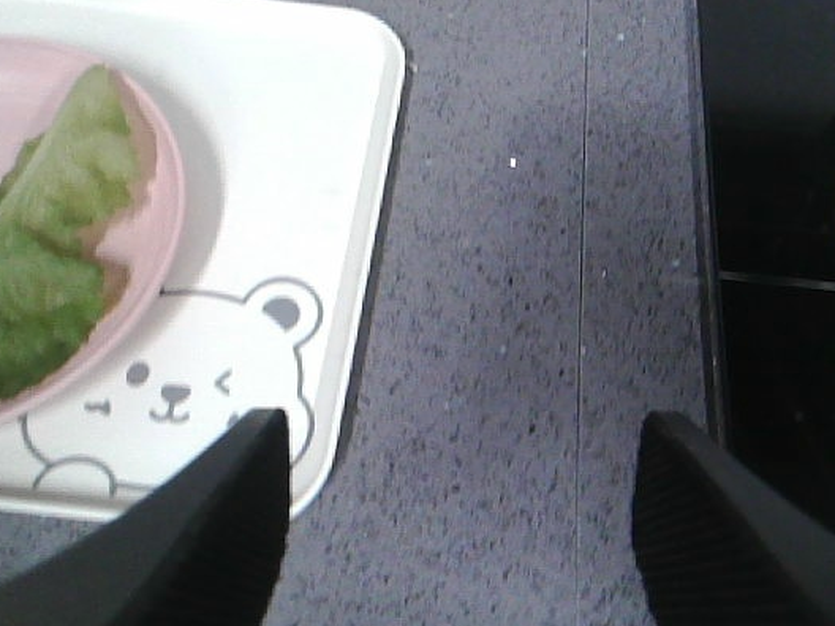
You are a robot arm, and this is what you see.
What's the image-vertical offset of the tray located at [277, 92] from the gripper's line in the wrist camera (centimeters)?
Offset is 1.3 cm up.
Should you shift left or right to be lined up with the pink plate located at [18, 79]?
I'd say left.
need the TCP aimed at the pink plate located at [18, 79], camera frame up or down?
Up in the wrist-cam view.
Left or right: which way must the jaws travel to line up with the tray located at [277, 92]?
Easy: left.
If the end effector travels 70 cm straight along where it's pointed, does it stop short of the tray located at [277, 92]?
Nope.
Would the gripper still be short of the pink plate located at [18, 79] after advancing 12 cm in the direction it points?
Yep.
